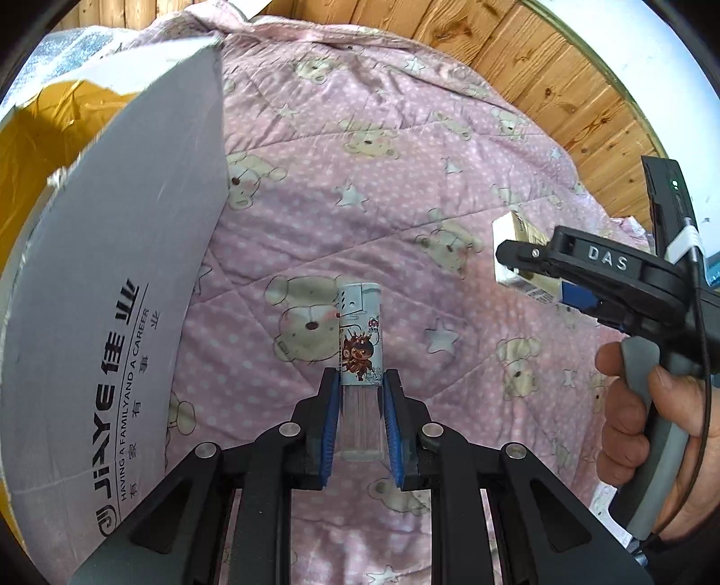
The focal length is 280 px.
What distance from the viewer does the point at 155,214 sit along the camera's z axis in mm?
80

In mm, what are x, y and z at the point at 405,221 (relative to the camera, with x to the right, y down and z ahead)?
(36, -66, 210)

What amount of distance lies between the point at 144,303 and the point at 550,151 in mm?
493

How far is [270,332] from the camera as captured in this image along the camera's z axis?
0.518ft

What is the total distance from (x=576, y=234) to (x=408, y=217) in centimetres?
13.5

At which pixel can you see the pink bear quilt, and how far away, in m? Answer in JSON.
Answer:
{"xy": [382, 180], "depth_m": 0.218}

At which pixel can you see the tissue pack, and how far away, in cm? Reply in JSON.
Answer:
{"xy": [522, 234], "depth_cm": 16.9}

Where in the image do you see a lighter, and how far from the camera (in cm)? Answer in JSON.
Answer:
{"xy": [360, 333], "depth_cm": 11.9}

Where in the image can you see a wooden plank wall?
(517, 58)

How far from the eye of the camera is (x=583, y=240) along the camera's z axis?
9.9cm

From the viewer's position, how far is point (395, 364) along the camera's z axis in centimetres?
17.3

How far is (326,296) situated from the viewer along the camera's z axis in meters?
0.174

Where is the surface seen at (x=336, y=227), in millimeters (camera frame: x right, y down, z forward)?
(-16, -55, 190)

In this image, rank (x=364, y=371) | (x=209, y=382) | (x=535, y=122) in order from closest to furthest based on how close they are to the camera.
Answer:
1. (x=364, y=371)
2. (x=209, y=382)
3. (x=535, y=122)

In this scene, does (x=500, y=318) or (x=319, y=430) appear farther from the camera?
(x=500, y=318)

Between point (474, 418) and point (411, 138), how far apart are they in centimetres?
26.7

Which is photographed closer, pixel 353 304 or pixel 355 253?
pixel 353 304

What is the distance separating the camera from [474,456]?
68mm

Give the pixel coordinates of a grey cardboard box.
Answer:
[112,270]

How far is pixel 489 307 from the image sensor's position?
8.31 inches

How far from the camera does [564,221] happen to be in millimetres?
302

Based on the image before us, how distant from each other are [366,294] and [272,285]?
0.235 feet
